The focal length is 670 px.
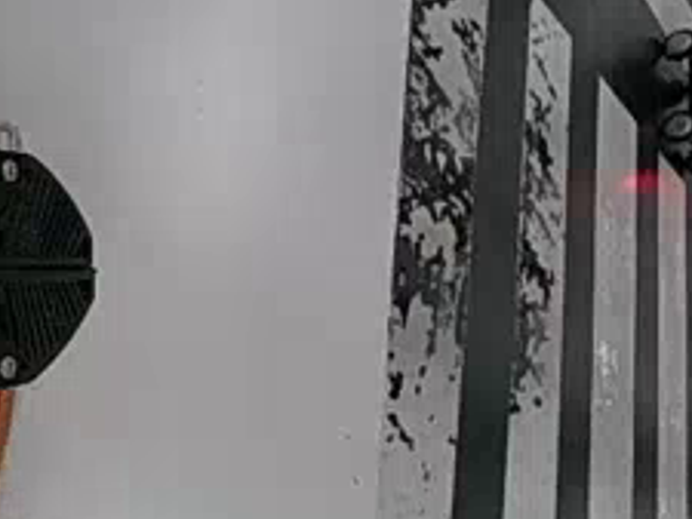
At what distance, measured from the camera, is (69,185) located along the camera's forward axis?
0.296 metres

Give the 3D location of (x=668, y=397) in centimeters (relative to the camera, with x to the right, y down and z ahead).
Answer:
(172.4, 74.5, 368.8)

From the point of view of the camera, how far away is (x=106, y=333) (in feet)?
0.999

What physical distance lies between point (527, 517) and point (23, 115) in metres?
2.353

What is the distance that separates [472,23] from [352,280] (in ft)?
6.611

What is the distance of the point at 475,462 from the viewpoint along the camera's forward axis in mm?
2061

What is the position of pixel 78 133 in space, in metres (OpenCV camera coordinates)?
(-0.124, -0.058, 0.302)

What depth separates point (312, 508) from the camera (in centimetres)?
40.3

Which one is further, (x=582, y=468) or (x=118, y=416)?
(x=582, y=468)

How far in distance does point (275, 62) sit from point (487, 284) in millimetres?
1875

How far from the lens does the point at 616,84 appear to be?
11.205 ft

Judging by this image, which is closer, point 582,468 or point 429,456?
point 429,456

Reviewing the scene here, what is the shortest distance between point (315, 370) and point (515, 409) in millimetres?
2005

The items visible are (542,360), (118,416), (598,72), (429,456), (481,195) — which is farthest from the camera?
(598,72)

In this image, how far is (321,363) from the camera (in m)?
0.420

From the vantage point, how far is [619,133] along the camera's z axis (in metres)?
3.384

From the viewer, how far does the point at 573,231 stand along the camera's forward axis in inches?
110.61

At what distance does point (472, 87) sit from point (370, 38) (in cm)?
181.9

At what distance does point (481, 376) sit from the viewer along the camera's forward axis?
2.123 m

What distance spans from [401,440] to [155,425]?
1514mm

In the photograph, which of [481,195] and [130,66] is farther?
[481,195]

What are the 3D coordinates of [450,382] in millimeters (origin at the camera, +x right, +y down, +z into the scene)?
(303, 361, 1978)

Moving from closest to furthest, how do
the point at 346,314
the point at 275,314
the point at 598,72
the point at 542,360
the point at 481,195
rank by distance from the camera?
1. the point at 275,314
2. the point at 346,314
3. the point at 481,195
4. the point at 542,360
5. the point at 598,72
